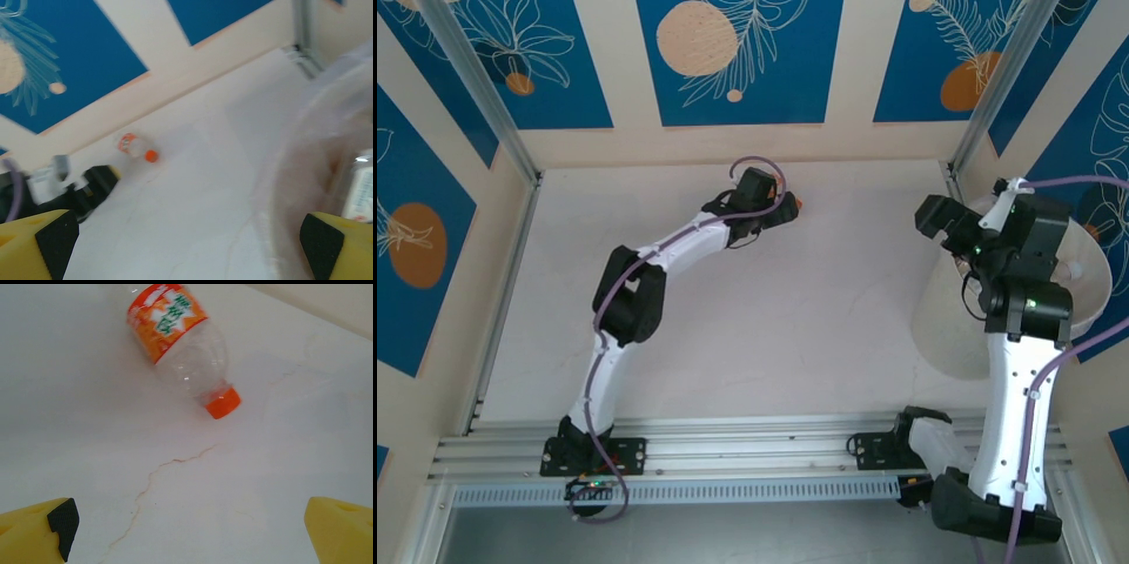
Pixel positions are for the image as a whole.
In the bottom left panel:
Query: Give the along-axis distance from the fingertip plane to the orange-label bottle located at x=178, y=336.
Result: approx. 10.5 cm
Query: side-to-side offset of the orange-label bottle located at x=178, y=336 from fingertips
Result: left: 0.9 cm
Query: in gripper frame, up/down to the orange-label bottle located at x=178, y=336?
Result: up: 5.7 cm
